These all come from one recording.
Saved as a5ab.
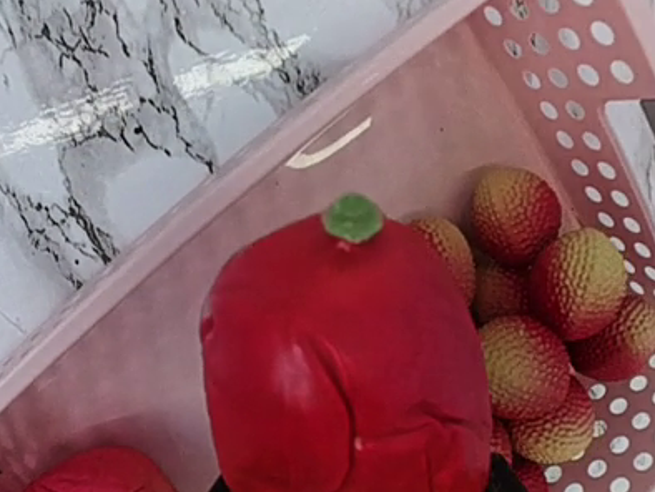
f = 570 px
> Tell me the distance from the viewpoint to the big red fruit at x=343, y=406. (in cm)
6.7 cm
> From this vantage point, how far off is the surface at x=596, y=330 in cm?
18.5 cm
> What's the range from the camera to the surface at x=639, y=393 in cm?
23.5 cm
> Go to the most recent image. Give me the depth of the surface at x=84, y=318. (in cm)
11.7 cm
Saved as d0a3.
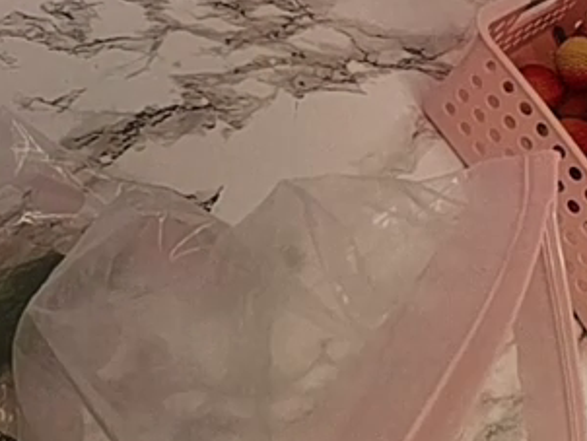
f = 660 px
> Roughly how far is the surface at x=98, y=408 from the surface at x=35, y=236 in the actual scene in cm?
8.6 cm
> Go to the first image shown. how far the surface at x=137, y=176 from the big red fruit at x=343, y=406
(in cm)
14.9 cm
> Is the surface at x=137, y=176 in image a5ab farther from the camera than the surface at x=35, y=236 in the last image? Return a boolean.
false
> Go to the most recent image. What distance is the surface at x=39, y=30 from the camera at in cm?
33.4 cm
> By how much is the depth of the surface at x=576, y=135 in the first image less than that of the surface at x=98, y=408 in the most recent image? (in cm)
6.1 cm
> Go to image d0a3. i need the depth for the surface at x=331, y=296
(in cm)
32.6 cm
